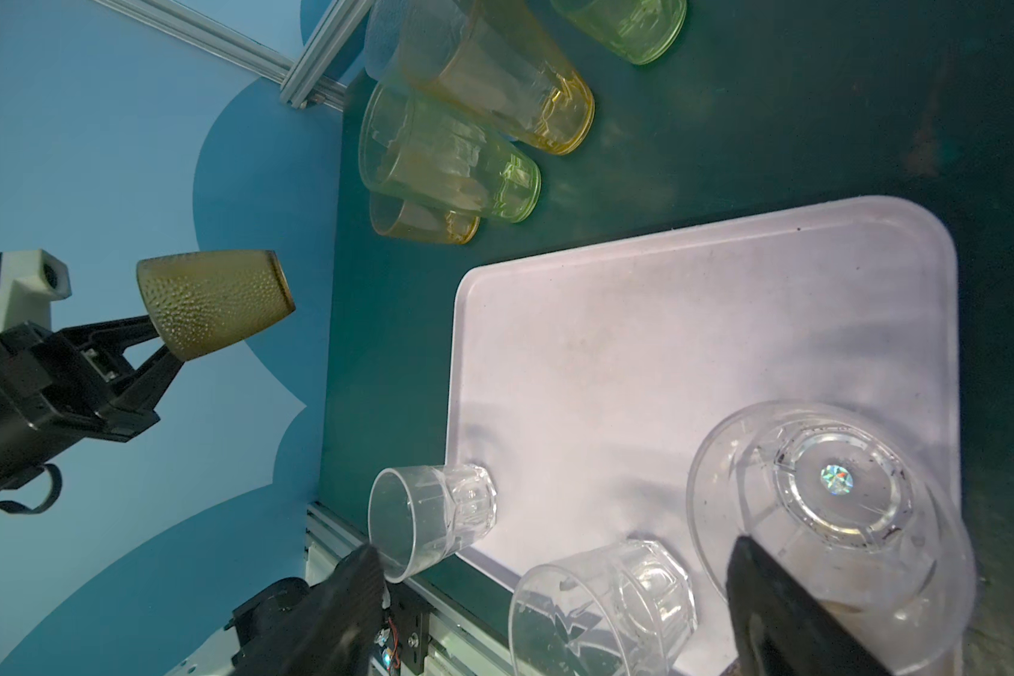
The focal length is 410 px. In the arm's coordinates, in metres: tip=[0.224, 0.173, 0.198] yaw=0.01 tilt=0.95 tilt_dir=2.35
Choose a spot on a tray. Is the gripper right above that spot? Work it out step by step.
Tray: pixel (616, 341)
Where the gripper would land: (716, 489)
Error right in the image ≈ -0.098 m
Error up in the image ≈ 0.075 m
Image right, in the arm's axes = (cos(yaw), sin(yaw)) = (cos(0.01), sin(0.01)) = (1.000, 0.010)
Image up, in the arm's axes = (-sin(yaw), cos(yaw)) = (-0.010, 1.000)
Move = error right × image right + error up × image up = -0.098 × (1.000, 0.010) + 0.075 × (-0.010, 1.000) = (-0.099, 0.074) m
New position = tip + move = (0.224, 0.173) + (-0.099, 0.074) = (0.125, 0.247) m
Length of the move = √((-0.099)² + 0.074²) = 0.124 m
Lined up (within 0.02 m)? 0.124 ≥ 0.02, so no
